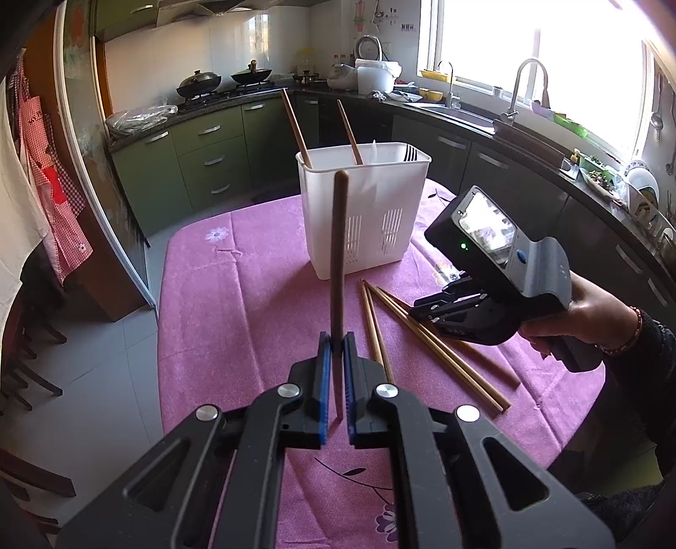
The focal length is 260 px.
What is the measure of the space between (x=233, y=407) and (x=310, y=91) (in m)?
1.73

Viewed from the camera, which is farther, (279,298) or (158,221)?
(158,221)

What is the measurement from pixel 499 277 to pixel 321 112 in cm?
157.5

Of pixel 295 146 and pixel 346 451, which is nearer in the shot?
pixel 346 451

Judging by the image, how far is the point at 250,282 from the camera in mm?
340

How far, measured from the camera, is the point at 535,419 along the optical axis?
0.20 m

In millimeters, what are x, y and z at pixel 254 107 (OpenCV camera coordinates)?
(-520, -1096, 1357)

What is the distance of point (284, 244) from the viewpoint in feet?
1.29

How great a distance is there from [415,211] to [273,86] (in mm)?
1922

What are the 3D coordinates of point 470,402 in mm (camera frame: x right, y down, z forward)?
(143, 133, 226)

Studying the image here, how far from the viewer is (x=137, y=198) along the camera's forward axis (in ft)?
4.09

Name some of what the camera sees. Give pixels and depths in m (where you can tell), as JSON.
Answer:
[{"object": "table", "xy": [237, 304], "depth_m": 0.315}, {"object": "white slotted utensil holder", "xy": [363, 210], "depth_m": 0.277}, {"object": "dark wooden chopstick", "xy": [338, 253]}]

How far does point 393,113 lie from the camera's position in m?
0.98

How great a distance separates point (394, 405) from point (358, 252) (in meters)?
0.26

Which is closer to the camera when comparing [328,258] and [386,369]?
[386,369]

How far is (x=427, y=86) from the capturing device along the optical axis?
48.52 inches

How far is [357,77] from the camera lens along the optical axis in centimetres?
116.0

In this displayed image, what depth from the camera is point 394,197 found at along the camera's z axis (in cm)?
27.7
